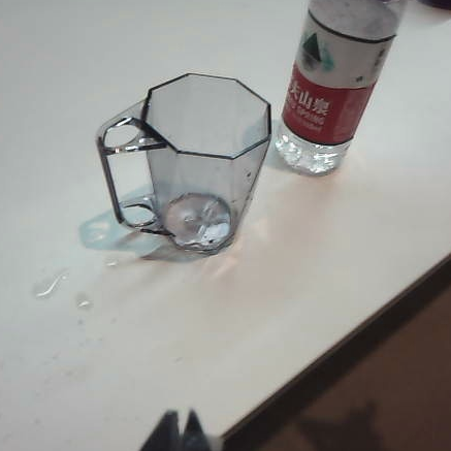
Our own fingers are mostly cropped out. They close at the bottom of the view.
[request] The bottle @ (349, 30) sideways from the fingers: how far?
1. left by 3.4 inches 2. right by 3.4 inches
[reply] 2.
[request] How far must the fingertips go to be at the mug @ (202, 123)?
1. 15.6 inches 2. 10.2 inches
[reply] 2.
[request] Along the approach vector, what's the offset from the TCP to the bottle?
1. 6.6 inches 2. 4.2 inches 3. 16.6 inches 4. 10.5 inches
[reply] 4.
